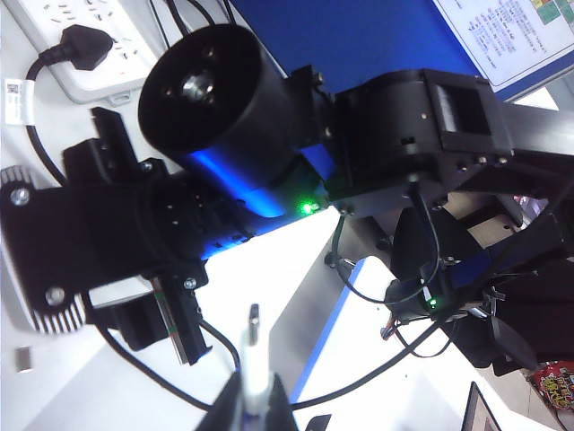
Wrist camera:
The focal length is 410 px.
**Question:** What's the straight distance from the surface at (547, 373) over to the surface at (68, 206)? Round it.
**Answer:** 288 cm

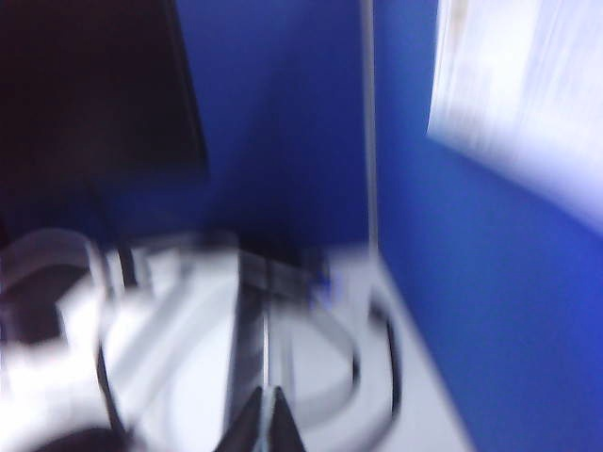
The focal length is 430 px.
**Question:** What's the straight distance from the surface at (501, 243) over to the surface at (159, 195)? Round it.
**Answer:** 44 cm

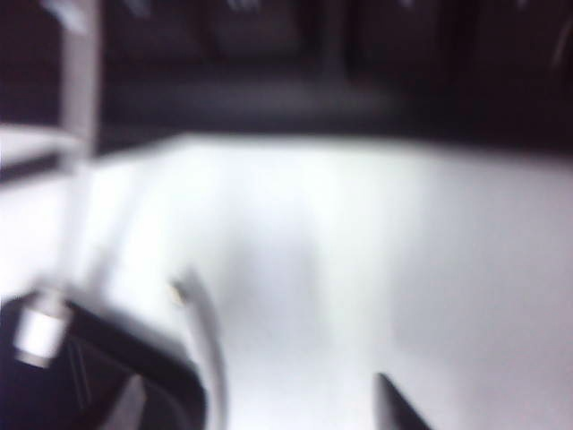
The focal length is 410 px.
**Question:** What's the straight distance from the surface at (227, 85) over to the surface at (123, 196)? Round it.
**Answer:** 7 cm

